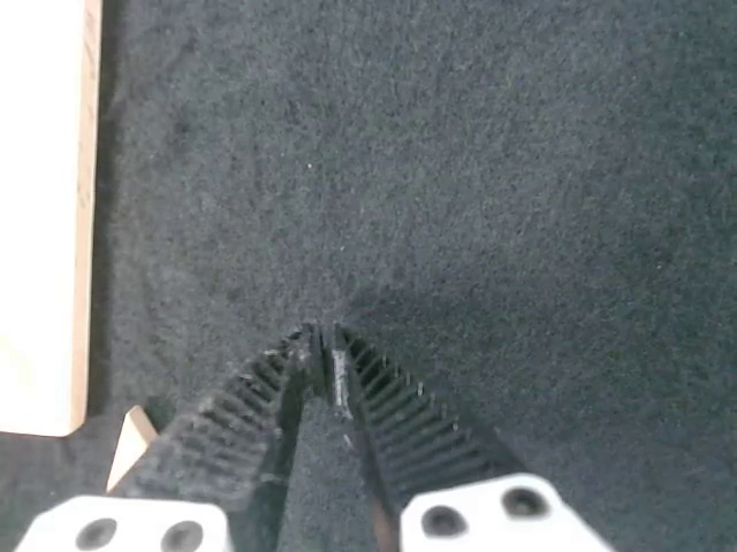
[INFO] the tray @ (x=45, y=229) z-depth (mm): 131
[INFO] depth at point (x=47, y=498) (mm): 143
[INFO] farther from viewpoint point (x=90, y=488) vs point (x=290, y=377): point (x=90, y=488)
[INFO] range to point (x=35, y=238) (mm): 131
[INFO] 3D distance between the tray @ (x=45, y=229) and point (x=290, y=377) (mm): 75
